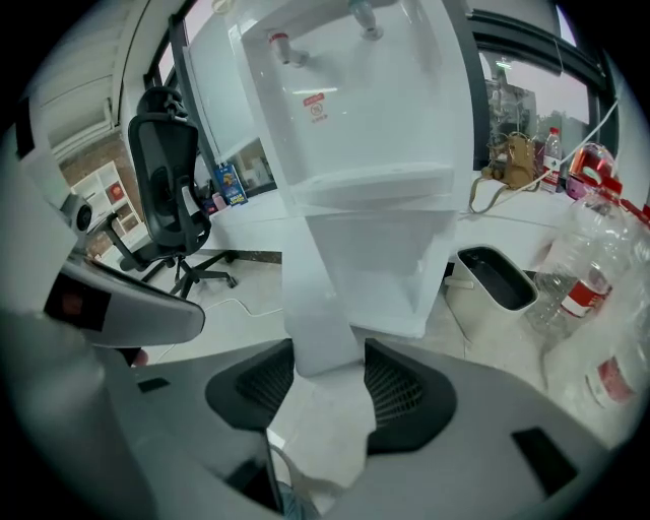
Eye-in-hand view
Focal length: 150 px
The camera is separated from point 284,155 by 21.7 cm.
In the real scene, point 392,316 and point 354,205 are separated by 36.4 cm, point to point.
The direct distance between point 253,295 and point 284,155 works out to 71.7 cm.
